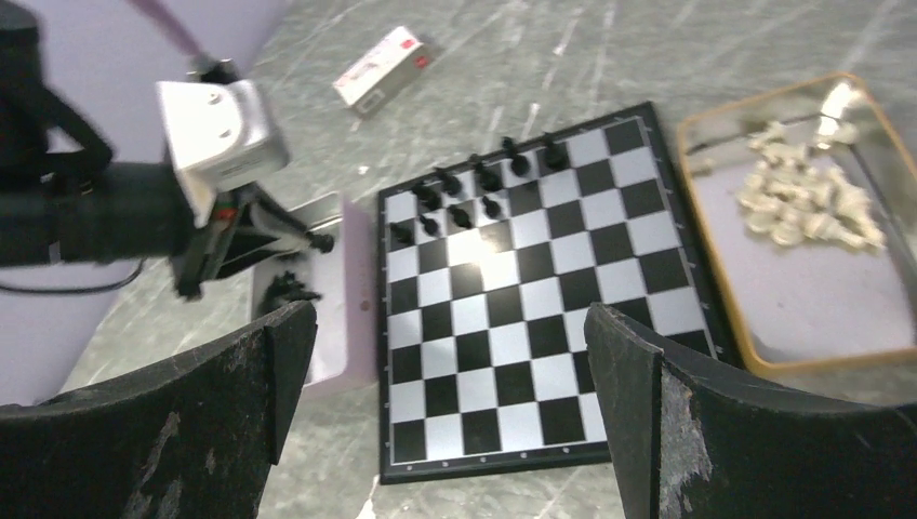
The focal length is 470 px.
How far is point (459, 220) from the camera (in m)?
0.436
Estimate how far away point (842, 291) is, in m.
0.313
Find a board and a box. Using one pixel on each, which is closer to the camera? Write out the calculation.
Board: at (491, 287), depth ≈ 40.3 cm
Box: at (393, 64), depth ≈ 54.2 cm
Comparison: 40.3 < 54.2
Closer: board
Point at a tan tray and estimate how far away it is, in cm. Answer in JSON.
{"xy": [820, 300], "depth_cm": 31.6}
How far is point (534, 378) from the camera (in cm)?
35.8
